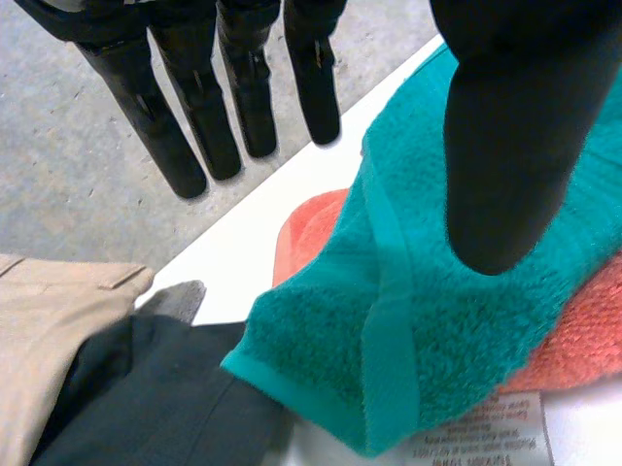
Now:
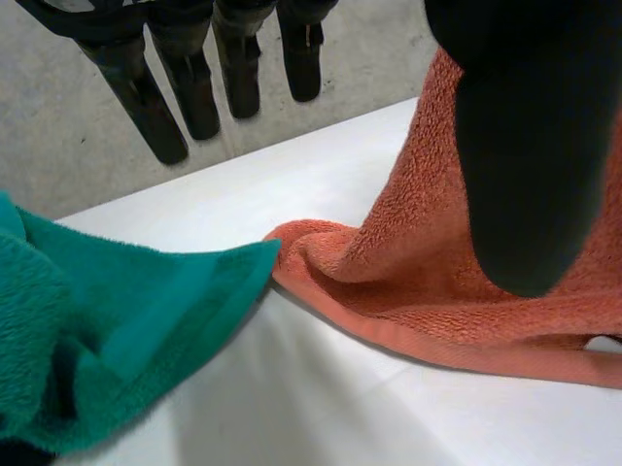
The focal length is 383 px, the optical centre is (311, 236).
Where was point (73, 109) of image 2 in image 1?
[122, 175]
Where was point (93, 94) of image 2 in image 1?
[135, 154]
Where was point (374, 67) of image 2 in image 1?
[376, 31]
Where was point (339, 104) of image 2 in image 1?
[357, 79]
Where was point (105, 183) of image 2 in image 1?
[173, 236]
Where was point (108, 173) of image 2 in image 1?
[172, 224]
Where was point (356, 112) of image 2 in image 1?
[375, 81]
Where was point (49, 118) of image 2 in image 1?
[104, 192]
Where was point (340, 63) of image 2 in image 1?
[343, 40]
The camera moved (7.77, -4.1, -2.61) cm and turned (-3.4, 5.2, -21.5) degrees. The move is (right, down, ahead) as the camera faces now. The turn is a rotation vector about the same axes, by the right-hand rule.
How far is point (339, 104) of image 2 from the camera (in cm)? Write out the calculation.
Match in image 1: (357, 79)
Lens distortion: small
Corrected for the turn = (357, 79) rotated by (3.4, -5.2, 21.5) degrees = (383, 77)
Disparity in x = 383 - 339 = 44 px
Pixels from centre = 383 - 311 = 72 px
Depth = (focal length * move right - pixels from centre * move ahead) / disparity = (383 * 7.77 - 72 * (-2.61)) / 44 = (2975.91 - (-187.92)) / 44 = 3163.83 / 44 = 71.9 cm
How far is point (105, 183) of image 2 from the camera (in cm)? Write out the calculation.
Match in image 1: (173, 236)
Lens distortion: small
Corrected for the turn = (173, 236) rotated by (3.4, -5.2, 21.5) degrees = (147, 154)
Disparity in x = 147 - 105 = 42 px
Pixels from centre = 147 - 311 = -164 px
Depth = (focal length * move right - pixels from centre * move ahead) / disparity = (383 * 7.77 - (-164) * (-2.61)) / 42 = (2975.91 - 428.04) / 42 = 2547.87 / 42 = 60.7 cm
